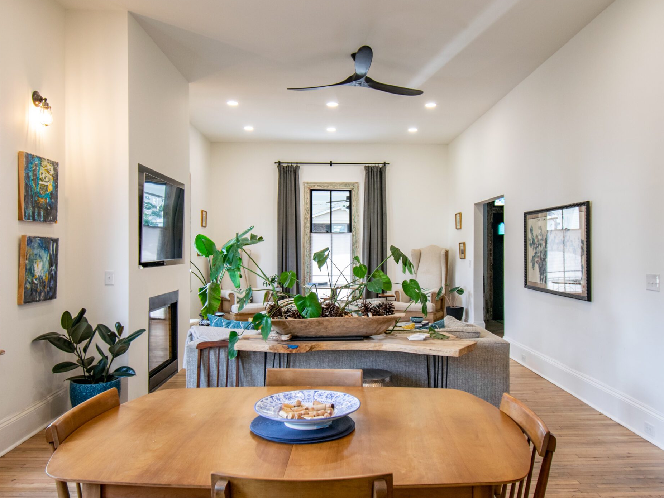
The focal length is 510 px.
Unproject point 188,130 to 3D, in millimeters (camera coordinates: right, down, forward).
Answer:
(-1591, -1300, 5644)

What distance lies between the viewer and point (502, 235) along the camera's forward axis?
937 centimetres

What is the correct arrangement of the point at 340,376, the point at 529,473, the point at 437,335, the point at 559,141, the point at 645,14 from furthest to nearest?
the point at 559,141 → the point at 645,14 → the point at 437,335 → the point at 340,376 → the point at 529,473

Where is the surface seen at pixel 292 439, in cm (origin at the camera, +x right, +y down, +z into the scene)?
(-11, 55, 145)

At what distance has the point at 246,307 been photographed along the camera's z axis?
673 cm

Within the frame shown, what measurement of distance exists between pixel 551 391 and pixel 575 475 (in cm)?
183

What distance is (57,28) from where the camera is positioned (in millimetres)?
3759

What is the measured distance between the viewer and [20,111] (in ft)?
10.7

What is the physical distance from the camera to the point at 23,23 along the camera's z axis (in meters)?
3.33

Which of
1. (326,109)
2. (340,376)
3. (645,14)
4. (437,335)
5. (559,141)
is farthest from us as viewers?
(326,109)

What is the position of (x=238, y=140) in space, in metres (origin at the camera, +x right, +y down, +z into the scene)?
(-1.56, -1.78, 8.48)

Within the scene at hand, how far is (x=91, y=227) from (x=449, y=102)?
174 inches

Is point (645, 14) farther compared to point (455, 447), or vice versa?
point (645, 14)

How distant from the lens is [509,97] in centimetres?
601

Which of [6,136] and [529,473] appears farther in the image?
[6,136]

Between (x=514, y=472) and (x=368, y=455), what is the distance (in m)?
0.37

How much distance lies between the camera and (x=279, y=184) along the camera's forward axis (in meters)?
8.54

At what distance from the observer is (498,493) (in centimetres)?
177

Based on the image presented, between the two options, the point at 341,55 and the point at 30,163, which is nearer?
the point at 30,163

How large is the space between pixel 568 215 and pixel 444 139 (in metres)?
4.26

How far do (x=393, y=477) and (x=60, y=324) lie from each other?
3228 millimetres

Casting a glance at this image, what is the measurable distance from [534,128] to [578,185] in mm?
1132

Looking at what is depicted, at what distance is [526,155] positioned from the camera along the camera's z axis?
18.0 feet
